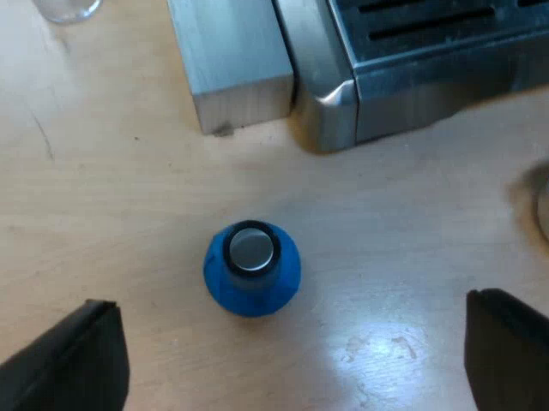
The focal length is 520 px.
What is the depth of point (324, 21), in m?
0.26
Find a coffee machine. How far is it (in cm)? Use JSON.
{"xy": [412, 77], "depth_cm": 25.3}
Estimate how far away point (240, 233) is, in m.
0.21
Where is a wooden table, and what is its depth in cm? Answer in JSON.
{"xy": [129, 197], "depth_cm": 28.7}
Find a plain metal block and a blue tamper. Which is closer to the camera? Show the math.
Plain metal block: pixel (236, 68), depth: about 25.2 cm
Blue tamper: pixel (251, 270), depth: about 21.1 cm
Compare the depths: 21.1 < 25.2
Closer to the camera: blue tamper
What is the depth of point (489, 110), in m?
0.31
